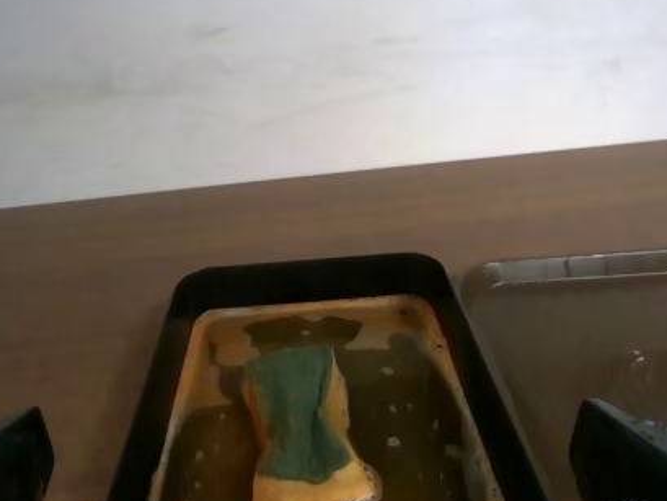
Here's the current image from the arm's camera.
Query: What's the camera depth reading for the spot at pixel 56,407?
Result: ~33.1 centimetres.
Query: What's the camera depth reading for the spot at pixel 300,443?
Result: ~26.9 centimetres.
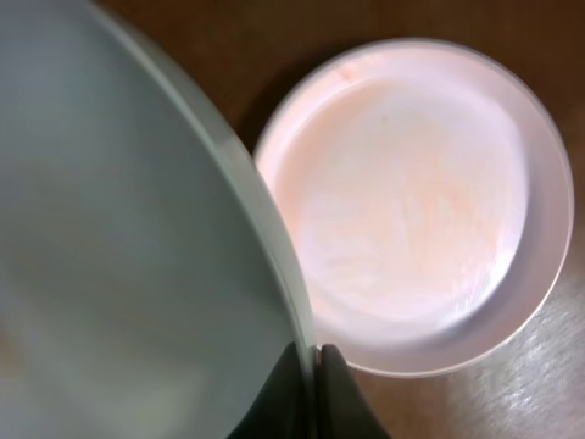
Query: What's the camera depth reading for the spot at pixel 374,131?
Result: ~23.4 centimetres.
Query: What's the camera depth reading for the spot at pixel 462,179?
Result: ~23.5 centimetres.
